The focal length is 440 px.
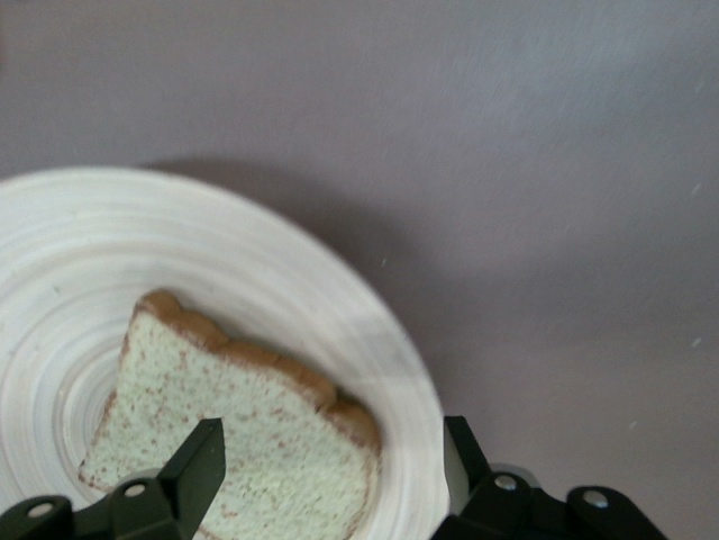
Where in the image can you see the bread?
[228,421]

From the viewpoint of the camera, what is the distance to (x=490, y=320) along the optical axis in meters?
0.225

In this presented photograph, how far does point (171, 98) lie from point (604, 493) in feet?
0.744

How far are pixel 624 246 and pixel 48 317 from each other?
11.19 inches

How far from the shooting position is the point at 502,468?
0.244 metres

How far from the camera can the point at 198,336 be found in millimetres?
192

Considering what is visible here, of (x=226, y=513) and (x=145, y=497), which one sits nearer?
(x=145, y=497)

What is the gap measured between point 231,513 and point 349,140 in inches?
7.66

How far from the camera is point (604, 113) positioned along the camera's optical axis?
0.201 m

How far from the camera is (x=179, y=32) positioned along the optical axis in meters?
0.200

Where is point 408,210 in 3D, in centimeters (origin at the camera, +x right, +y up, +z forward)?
(2.3, 3.0, 21.5)

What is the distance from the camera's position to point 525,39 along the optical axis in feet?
0.640

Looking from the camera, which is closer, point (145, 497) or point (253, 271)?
point (145, 497)

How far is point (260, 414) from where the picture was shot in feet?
0.647

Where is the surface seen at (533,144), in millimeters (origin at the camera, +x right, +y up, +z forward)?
(81, 60, 205)

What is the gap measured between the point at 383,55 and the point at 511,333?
151 mm

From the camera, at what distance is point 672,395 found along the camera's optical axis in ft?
0.756

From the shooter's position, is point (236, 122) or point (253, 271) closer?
point (253, 271)
